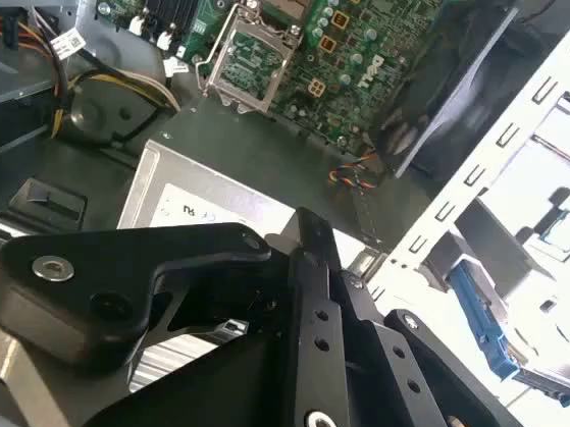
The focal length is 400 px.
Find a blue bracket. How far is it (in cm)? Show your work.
Pixel: (489, 335)
Endpoints: (470, 327), (493, 315)
Apparent size = sqrt((493 - 470)^2 + (327 - 315)^2) = 26 px
True size ≈ 2.0 cm
Distance from the camera = focal length * true size / apparent size = 400 * 2.0 / 26 = 30.8 cm
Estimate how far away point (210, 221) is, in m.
0.23
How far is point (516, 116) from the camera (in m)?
0.18
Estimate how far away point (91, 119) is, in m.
0.35
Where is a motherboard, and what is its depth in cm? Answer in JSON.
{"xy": [319, 65], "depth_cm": 31.2}
